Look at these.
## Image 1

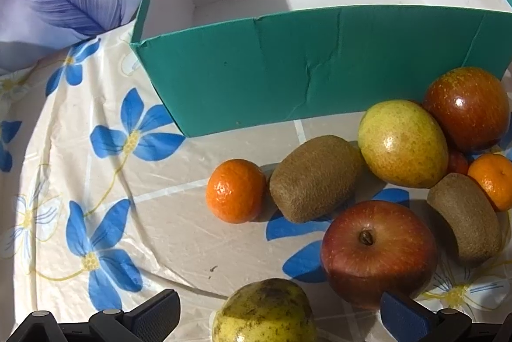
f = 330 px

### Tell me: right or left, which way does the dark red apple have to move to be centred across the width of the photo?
left

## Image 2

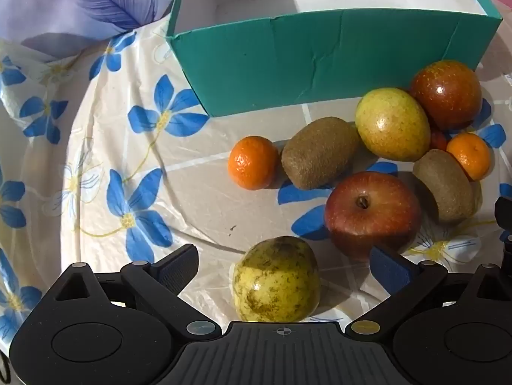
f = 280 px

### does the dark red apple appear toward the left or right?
right

